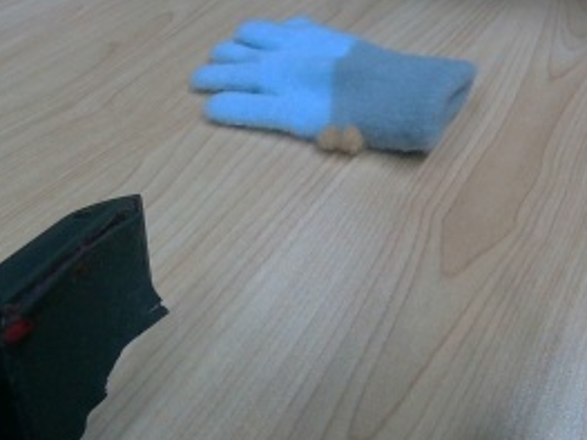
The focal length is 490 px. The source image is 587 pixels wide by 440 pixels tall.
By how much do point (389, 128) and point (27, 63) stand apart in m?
0.21

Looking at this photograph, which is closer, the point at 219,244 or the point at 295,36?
the point at 219,244

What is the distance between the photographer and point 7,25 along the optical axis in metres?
0.31

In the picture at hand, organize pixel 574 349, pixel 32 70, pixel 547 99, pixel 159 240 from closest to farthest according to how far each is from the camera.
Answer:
pixel 574 349
pixel 159 240
pixel 547 99
pixel 32 70

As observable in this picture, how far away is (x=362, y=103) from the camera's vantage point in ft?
0.64

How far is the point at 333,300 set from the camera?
0.15 m

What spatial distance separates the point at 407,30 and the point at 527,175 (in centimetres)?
12.5

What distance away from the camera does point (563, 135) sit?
189 millimetres

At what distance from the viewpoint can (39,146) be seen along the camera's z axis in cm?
22.2

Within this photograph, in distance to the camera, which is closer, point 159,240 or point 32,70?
point 159,240

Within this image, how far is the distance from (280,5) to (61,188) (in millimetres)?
174

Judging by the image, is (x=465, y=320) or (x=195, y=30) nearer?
(x=465, y=320)

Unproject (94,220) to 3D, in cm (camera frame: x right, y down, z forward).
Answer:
(-3.1, 0.0, 7.9)

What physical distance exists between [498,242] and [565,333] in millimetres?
36

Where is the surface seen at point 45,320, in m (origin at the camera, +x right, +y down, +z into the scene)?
(-0.031, 0.013, 0.064)

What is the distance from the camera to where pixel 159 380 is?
0.462 ft

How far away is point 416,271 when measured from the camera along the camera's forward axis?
0.505 ft

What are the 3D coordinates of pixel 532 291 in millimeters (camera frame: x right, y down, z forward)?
(74, 22, 144)

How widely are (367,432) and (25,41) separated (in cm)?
29.4

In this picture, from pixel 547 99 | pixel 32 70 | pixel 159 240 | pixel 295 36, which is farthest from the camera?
pixel 32 70

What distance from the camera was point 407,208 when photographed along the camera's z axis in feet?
0.56

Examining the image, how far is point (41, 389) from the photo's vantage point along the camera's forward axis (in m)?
0.06
